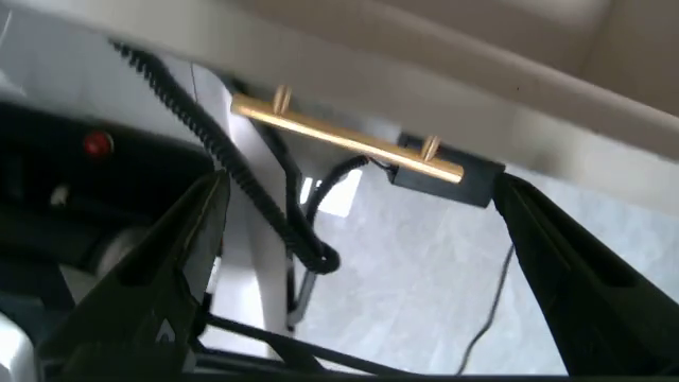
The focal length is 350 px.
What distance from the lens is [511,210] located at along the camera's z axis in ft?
0.349
